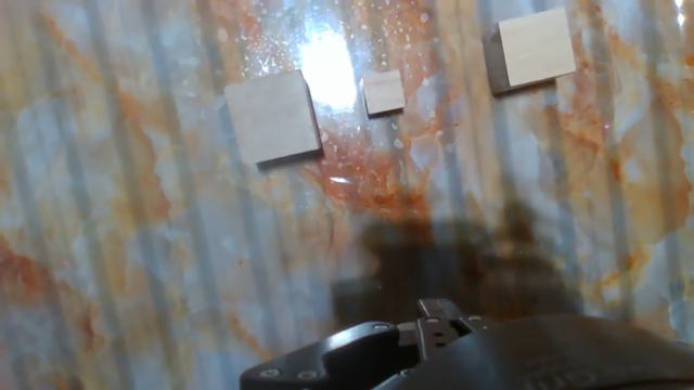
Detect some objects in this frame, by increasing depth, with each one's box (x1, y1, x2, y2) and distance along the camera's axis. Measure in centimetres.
1. white square block: [224, 70, 321, 164]; 35.4 cm
2. white square block: [485, 8, 576, 93]; 36.5 cm
3. white square block: [362, 70, 406, 115]; 38.5 cm

